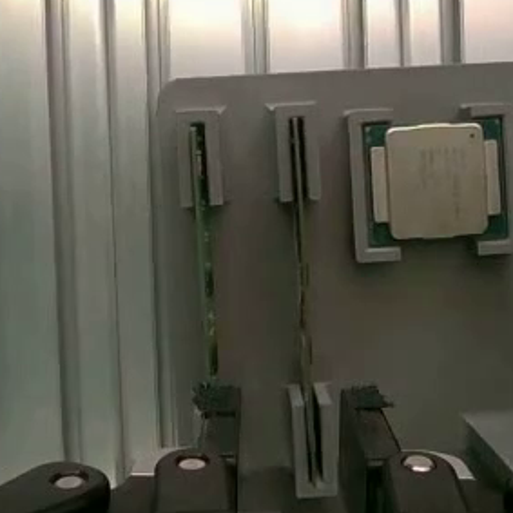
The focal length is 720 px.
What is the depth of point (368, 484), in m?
0.116
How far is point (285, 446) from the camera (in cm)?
28.2
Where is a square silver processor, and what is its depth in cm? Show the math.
Location: (437, 174)
Edges: (435, 124), (439, 238)
Apparent span = sqrt((439 - 435)**2 + (238 - 124)**2) = 114 px
Real span ~ 4.3 cm
Distance from the camera = focal length * real span / apparent span = 720 * 4.3 / 114 = 27.2 cm
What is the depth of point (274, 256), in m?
0.283
